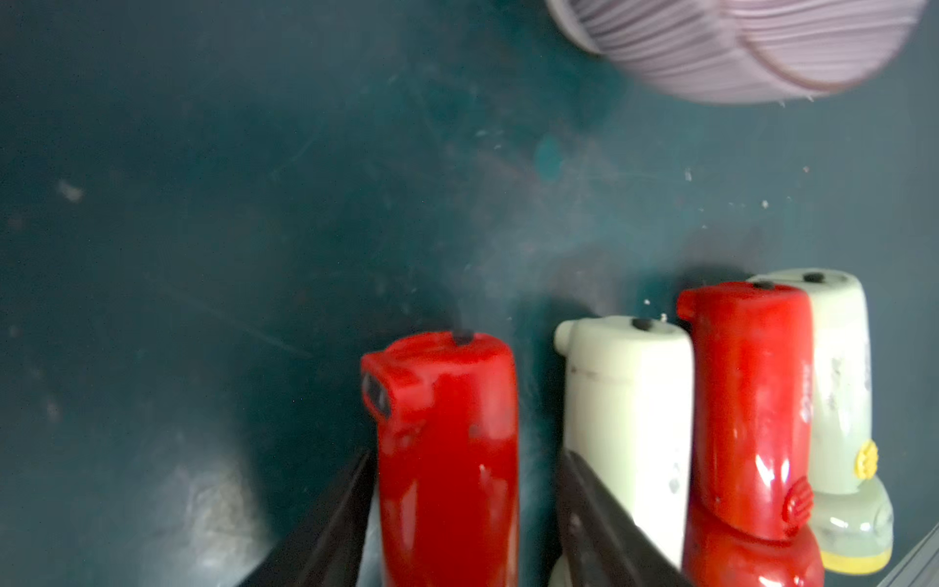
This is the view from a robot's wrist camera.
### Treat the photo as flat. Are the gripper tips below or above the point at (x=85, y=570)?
Above.

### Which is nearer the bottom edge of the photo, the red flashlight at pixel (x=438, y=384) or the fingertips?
The fingertips.

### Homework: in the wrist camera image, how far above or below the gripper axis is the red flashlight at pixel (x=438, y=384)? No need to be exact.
Up by 4 centimetres.

